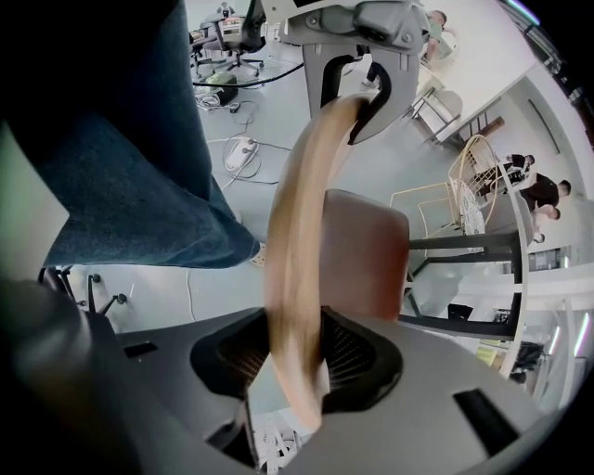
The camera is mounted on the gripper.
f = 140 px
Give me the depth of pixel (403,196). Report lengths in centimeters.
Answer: 94.8
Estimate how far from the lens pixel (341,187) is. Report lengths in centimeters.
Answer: 86.7
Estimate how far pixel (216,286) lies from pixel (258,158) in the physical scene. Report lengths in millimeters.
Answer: 793
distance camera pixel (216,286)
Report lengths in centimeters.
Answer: 63.7
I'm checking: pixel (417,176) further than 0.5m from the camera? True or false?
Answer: True
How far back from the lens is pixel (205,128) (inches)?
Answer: 31.6
